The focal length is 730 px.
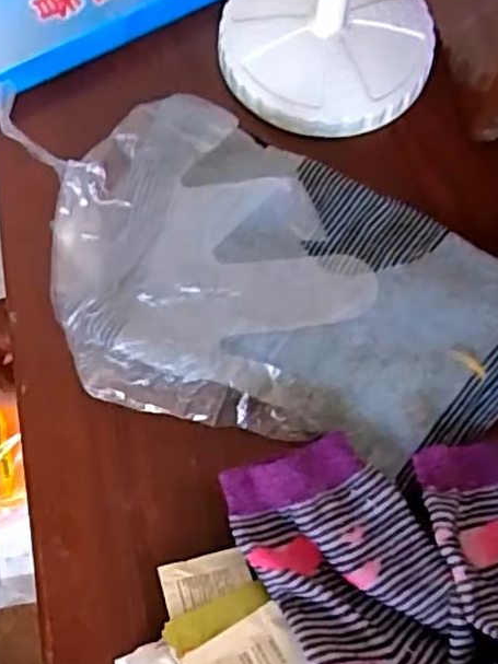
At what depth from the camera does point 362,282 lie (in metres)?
0.37

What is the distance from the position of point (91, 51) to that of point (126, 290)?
17.0 cm

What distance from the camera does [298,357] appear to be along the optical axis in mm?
360

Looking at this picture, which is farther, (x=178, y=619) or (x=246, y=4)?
(x=246, y=4)

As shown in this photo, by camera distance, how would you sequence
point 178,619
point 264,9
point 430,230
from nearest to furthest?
point 178,619
point 430,230
point 264,9

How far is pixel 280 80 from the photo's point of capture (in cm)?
42.6

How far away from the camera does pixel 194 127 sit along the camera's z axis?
40.2 cm

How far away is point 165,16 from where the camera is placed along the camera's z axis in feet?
1.50

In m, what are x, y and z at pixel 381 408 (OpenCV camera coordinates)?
(0.063, 0.037, 0.350)

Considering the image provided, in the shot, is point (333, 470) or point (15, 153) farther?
point (15, 153)

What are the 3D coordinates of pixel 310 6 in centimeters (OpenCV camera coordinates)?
(3.5, -18.7, 44.4)

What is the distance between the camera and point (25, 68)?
43.3 centimetres

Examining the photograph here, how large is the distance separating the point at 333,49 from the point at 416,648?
0.32 m

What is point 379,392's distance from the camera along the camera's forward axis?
0.35m

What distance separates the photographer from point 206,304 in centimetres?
36.1

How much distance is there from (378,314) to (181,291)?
9.8cm

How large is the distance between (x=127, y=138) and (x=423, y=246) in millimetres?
162

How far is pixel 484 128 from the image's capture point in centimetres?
41.6

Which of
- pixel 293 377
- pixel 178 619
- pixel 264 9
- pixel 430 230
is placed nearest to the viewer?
pixel 178 619

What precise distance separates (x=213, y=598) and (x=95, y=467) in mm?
93

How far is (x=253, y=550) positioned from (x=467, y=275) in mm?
181

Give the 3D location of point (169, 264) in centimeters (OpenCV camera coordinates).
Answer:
(-4.0, -3.3, 36.8)
